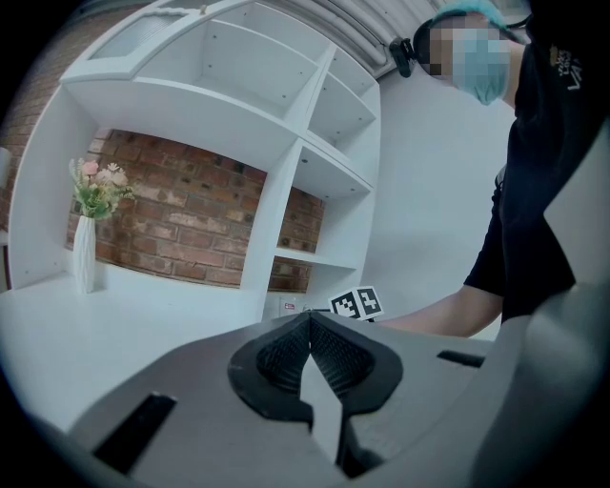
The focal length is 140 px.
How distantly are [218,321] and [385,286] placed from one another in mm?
737

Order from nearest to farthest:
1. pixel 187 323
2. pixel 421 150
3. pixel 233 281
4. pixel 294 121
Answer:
pixel 294 121
pixel 187 323
pixel 233 281
pixel 421 150

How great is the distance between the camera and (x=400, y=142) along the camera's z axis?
68.8 centimetres

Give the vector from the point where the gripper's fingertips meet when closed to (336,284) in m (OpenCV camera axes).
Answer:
(0.095, 0.086, 0.357)

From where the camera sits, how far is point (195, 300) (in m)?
0.389

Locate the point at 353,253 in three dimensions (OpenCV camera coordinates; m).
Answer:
(0.147, 0.032, 0.440)

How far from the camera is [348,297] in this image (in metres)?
0.261

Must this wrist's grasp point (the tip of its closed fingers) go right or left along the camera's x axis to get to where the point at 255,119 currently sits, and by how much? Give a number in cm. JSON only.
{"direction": "left", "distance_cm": 11.4}

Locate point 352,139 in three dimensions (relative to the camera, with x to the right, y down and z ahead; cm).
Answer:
(20.2, -45.7, 54.1)

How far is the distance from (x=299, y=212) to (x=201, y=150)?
1.558ft

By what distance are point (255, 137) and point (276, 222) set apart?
0.235 meters

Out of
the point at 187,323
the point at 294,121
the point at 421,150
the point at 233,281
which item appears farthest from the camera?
the point at 421,150

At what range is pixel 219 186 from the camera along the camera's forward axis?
465 mm

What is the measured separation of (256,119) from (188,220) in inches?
15.85

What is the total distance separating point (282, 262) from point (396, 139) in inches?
39.88

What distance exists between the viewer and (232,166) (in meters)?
0.479

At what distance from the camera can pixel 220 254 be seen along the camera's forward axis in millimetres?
492

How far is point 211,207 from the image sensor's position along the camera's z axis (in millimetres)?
459

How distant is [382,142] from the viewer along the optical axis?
803mm

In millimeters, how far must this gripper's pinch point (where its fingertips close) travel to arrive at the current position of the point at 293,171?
269

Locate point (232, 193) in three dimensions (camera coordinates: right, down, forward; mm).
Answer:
(-279, -185, 492)

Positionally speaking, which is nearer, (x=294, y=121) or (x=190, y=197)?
(x=294, y=121)

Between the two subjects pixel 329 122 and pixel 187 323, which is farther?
pixel 329 122

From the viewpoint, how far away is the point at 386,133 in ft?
2.569

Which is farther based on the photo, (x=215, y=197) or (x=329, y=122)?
(x=329, y=122)

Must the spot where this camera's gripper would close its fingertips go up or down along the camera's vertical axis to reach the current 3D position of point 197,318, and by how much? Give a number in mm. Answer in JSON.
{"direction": "down", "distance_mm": 206}

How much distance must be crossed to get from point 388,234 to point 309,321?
737 millimetres
